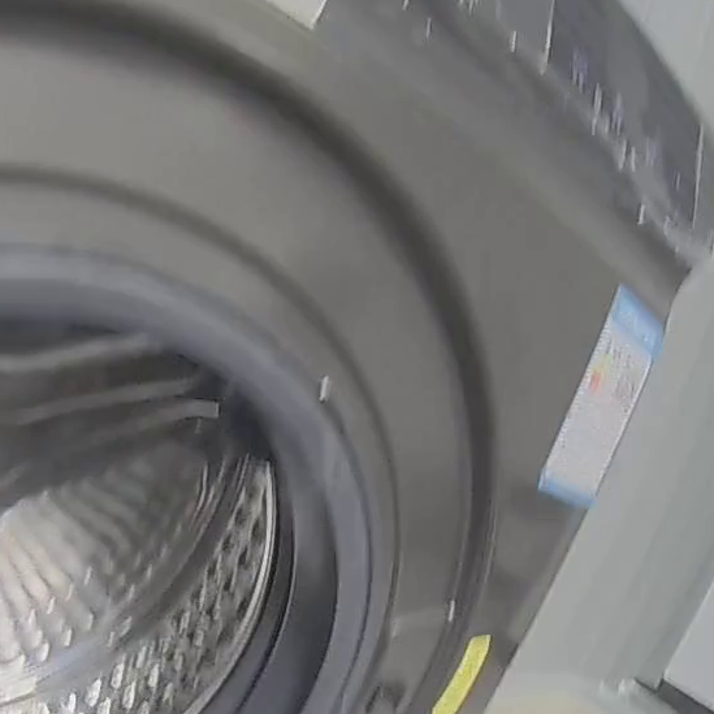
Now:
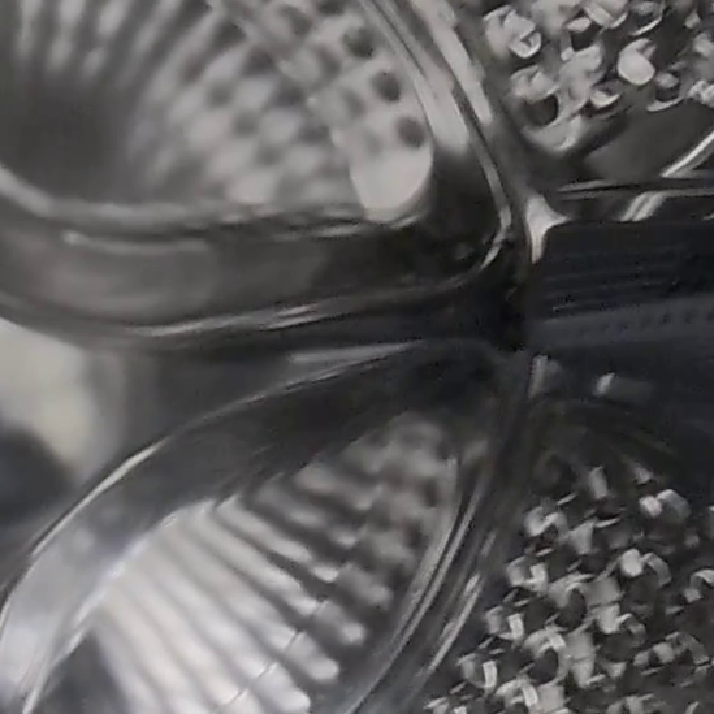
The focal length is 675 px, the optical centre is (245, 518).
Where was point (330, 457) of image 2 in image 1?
[117, 472]
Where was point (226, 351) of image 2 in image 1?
[58, 424]
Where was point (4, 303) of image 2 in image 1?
out of view
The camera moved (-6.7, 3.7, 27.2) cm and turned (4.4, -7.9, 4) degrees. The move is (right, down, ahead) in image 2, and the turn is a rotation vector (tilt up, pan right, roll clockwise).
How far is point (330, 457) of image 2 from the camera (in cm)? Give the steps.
Same point in image 1: (117, 472)
Lens distortion: small
Corrected for the turn = (117, 472) rotated by (-4.4, 7.9, -4) degrees = (211, 530)
Parallax in x = 211 - 330 = -119 px
Pixels from centre = 211 - 245 = -34 px
Depth = (focal length * move right - pixels from centre * move ahead) / parallax = (675 * (-6.7) - (-34) * 27.2) / (-119) = (-4522.5 - (-924.8)) / (-119) = -3597.7 / (-119) = 30.2 cm
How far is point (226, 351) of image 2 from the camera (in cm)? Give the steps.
Same point in image 1: (58, 424)
Lens distortion: small
Corrected for the turn = (58, 424) rotated by (-4.4, 7.9, -4) degrees = (152, 488)
Parallax in y = 488 - 351 = 137 px
Pixels from centre = 488 - 518 = -30 px
Depth = (focal length * move down - pixels from centre * move ahead) / parallax = (675 * 3.7 - (-30) * 27.2) / 137 = (2497.5 - (-816)) / 137 = 3313.5 / 137 = 24.2 cm
